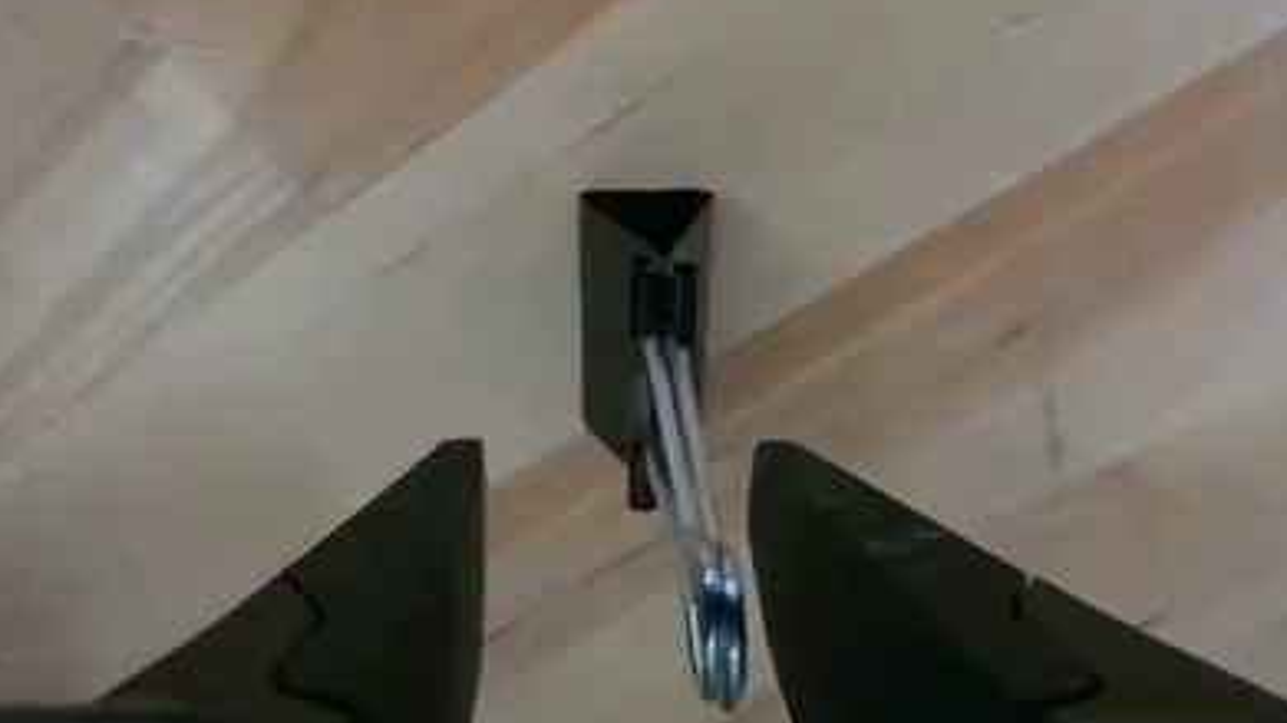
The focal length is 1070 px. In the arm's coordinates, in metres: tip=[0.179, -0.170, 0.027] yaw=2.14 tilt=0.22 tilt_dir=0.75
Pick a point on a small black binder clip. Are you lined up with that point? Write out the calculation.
Small black binder clip: pixel (645, 318)
Where the gripper would land: (620, 463)
Gap right in the image ≈ 0.000 m
Gap up in the image ≈ 0.022 m
Image right, in the arm's axes = (cos(yaw), sin(yaw)) = (cos(2.14), sin(2.14)) = (-0.539, 0.842)
Image up, in the arm's axes = (-sin(yaw), cos(yaw)) = (-0.842, -0.539)
Move = gap right × image right + gap up × image up = 0.000 × (-0.539, 0.842) + 0.022 × (-0.842, -0.539) = (-0.019, -0.012) m
Goal = tip + move = (0.179, -0.170) + (-0.019, -0.012) = (0.160, -0.182) m
Length of the move = √((-0.019)² + (-0.012)²) = 0.022 m
Lined up (within 0.02 m)? 0.022 ≥ 0.02, so no
